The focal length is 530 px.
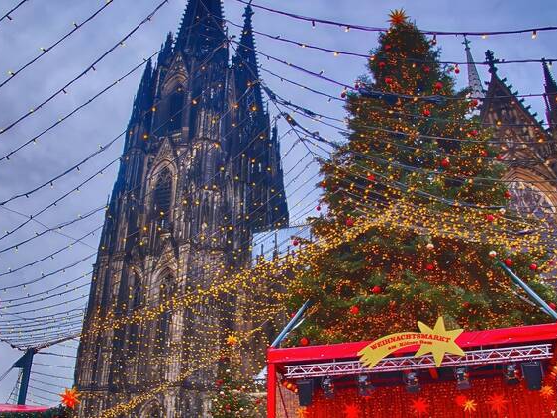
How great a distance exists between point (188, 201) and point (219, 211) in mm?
1673

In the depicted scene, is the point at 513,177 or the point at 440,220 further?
the point at 513,177

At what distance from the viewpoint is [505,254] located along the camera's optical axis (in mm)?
9402

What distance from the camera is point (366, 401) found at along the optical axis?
32.6ft

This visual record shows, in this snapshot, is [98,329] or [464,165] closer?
[464,165]

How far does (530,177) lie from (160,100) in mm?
21331

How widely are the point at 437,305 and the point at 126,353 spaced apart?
2028 cm

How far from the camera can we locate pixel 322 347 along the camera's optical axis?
8.30m

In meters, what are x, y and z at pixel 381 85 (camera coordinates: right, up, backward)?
(2.29, 2.76, -12.09)

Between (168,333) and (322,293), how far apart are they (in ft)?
52.9

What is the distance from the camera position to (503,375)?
29.8 ft

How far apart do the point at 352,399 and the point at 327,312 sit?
163 centimetres

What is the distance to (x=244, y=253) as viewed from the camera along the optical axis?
28.6 meters

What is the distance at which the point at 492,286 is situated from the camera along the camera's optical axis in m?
9.88

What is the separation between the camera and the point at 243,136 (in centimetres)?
3530

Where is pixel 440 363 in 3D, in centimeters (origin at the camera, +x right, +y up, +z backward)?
(224, -213, -753)

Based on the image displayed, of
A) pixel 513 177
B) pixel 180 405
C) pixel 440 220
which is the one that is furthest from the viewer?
pixel 180 405

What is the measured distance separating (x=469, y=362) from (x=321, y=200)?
458 centimetres

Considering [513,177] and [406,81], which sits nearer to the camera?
[406,81]

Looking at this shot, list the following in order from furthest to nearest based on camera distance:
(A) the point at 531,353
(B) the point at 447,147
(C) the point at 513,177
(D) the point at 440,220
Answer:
(C) the point at 513,177 > (B) the point at 447,147 > (D) the point at 440,220 > (A) the point at 531,353

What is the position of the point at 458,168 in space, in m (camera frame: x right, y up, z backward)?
(3.44, 0.77, -10.46)

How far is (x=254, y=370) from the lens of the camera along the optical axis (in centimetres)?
2502

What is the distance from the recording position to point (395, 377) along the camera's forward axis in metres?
9.60
